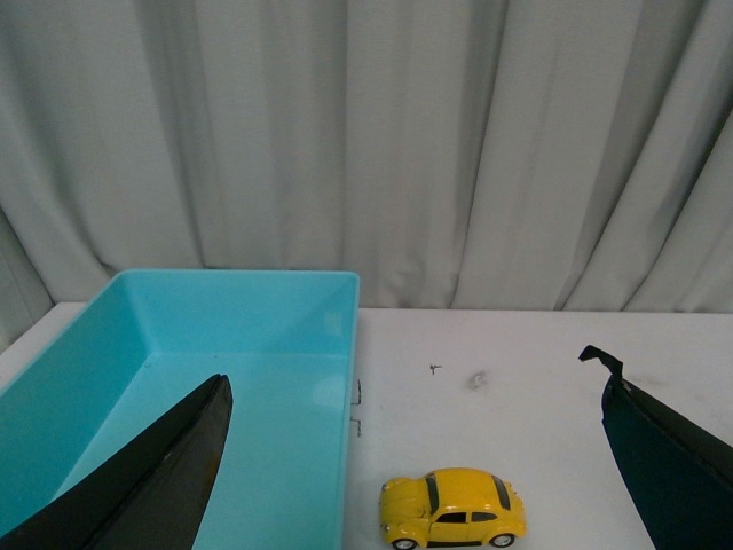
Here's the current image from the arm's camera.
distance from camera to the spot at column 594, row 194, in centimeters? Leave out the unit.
47.9

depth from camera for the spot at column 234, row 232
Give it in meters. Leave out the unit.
0.498

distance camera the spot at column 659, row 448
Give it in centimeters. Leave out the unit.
8.2

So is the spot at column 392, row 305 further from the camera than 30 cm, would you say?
Yes

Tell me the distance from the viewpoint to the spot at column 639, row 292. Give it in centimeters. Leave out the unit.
55.7

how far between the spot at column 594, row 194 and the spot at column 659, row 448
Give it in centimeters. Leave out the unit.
45.7

